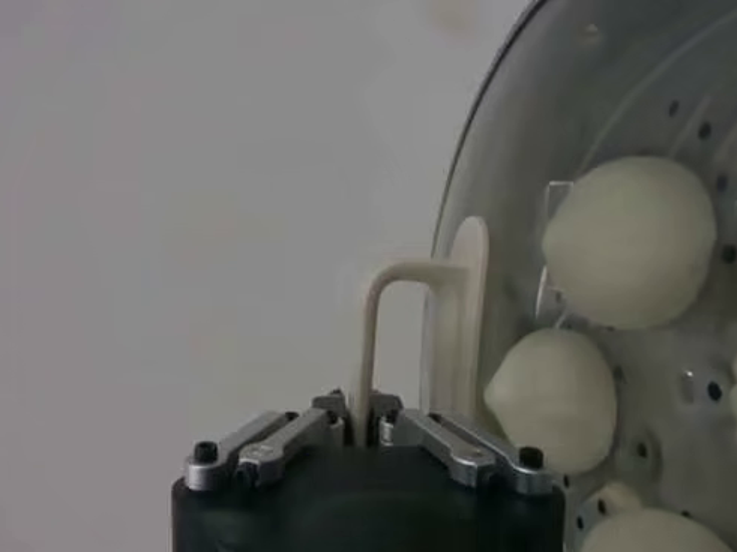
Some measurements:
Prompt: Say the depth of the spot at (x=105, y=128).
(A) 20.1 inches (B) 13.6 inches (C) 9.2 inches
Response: (A)

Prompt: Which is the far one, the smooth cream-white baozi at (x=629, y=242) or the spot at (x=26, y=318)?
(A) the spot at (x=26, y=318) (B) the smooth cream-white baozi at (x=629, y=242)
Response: (A)

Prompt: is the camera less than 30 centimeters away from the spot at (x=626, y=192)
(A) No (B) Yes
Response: (B)

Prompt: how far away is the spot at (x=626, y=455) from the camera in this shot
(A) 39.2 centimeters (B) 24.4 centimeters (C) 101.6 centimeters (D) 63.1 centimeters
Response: (B)

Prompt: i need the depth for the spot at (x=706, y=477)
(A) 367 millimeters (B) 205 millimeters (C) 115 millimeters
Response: (B)

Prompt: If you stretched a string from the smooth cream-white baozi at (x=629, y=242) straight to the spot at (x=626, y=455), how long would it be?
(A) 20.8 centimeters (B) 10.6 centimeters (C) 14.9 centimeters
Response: (B)

